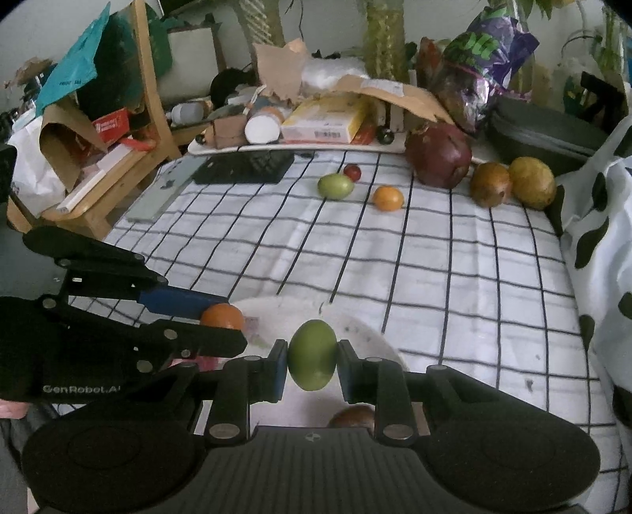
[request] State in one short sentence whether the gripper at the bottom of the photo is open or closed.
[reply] The gripper is partly open, with its jaws closed on an object.
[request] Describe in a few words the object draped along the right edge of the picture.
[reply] White cloth with black spots
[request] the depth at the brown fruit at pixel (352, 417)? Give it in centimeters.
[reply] I'd say 15.5 cm.
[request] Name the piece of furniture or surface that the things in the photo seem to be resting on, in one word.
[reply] Table
